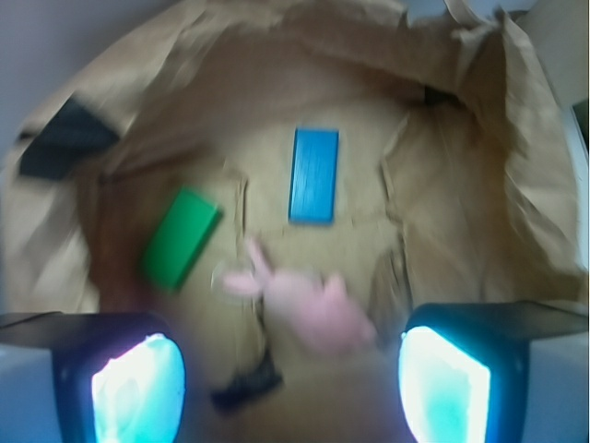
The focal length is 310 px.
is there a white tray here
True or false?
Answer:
False
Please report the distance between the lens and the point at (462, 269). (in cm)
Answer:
20.9
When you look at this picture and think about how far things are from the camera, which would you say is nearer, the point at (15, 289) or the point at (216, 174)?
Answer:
point at (15, 289)
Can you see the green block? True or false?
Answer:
True
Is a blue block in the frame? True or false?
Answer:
True
